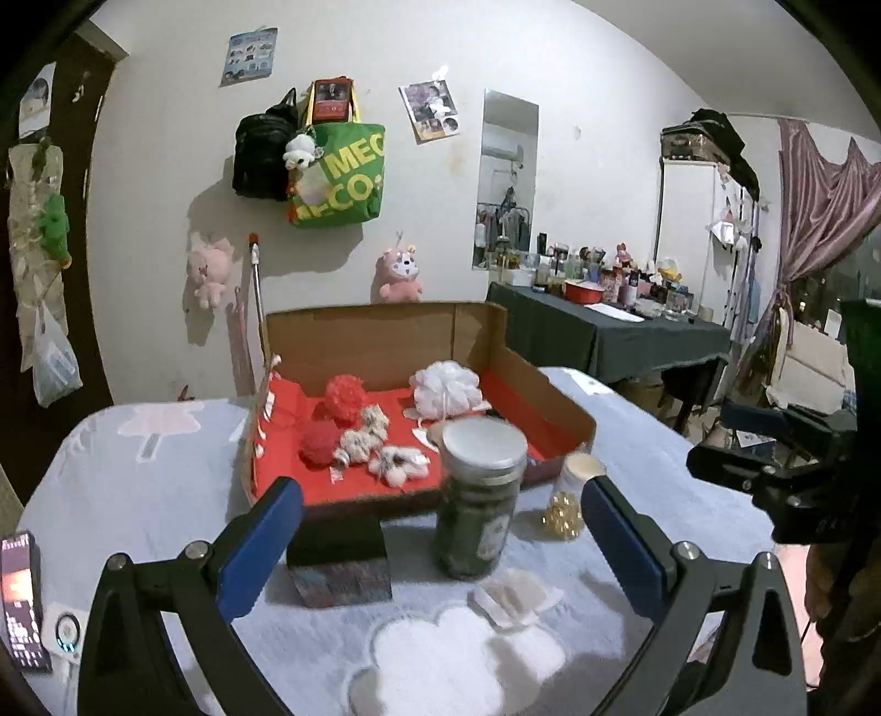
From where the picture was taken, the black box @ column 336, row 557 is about 18.8 cm away.
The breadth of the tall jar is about 5.0 cm.
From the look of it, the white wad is 21.3 cm from the camera.
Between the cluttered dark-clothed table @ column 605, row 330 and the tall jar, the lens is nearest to the tall jar.
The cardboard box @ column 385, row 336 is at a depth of 49.4 cm.
